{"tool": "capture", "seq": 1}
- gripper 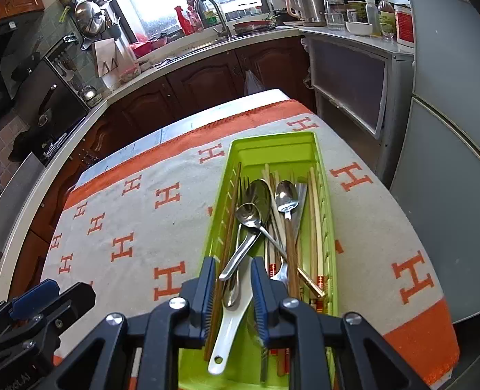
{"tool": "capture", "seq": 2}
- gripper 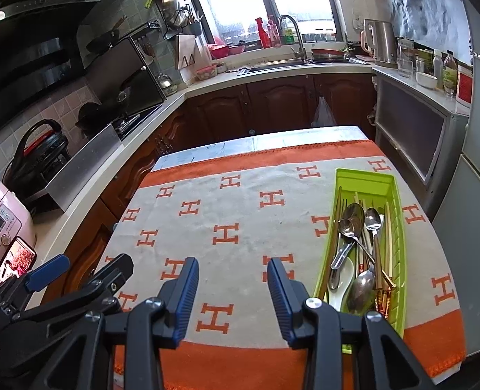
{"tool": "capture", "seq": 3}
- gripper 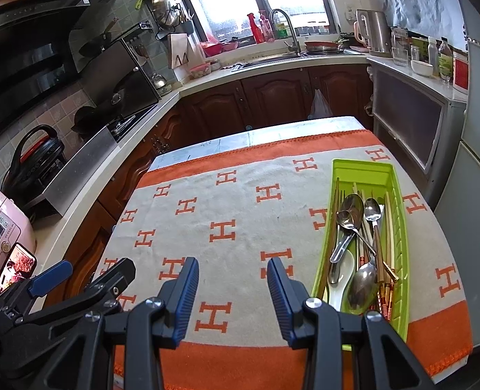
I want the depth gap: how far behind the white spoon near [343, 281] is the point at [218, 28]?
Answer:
107.2 cm
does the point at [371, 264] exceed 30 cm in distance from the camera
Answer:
no
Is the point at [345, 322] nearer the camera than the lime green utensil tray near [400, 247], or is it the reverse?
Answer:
the point at [345, 322]
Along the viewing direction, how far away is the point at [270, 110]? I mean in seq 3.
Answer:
109.9 cm
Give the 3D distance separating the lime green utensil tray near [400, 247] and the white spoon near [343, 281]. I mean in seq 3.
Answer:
9.2 cm
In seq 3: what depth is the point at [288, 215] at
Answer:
34.5 cm
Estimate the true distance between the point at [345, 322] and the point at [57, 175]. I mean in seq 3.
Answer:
63.9 cm
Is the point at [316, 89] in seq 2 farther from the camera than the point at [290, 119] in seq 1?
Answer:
yes
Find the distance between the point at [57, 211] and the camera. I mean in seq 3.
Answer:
43.4 cm
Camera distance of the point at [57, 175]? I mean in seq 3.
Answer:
40.2 cm
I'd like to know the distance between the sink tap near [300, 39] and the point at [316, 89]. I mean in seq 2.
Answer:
53.1 cm
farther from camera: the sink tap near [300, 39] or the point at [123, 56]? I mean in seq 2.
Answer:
the sink tap near [300, 39]
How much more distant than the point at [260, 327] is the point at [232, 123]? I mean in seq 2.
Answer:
94.2 cm
